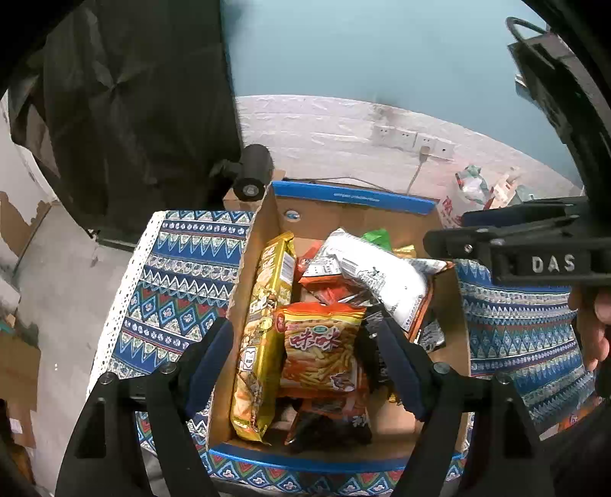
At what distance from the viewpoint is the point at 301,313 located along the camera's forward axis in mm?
210

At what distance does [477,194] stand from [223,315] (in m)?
0.908

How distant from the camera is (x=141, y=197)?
1.549 feet

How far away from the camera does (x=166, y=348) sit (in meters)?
0.279

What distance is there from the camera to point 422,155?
2.571ft

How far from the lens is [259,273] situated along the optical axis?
0.257 m

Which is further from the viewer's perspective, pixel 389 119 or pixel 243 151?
pixel 243 151

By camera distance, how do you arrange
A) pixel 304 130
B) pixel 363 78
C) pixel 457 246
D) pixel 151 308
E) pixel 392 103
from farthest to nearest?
pixel 304 130, pixel 392 103, pixel 363 78, pixel 151 308, pixel 457 246

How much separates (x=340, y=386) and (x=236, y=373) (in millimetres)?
101

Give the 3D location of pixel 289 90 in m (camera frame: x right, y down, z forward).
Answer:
(-0.050, -0.578, 0.658)

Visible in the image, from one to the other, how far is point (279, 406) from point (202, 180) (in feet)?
2.134

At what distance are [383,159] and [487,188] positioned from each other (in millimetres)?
453

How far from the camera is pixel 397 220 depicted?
31.3 centimetres

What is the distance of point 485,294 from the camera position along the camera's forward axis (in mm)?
317

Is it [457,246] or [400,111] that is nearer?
[457,246]

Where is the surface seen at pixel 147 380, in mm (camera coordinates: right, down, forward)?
(-56, 44, 61)

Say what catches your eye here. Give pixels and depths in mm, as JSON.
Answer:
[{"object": "patterned cloth", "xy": [180, 275], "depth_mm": 344}]

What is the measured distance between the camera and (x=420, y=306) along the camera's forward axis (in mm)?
176
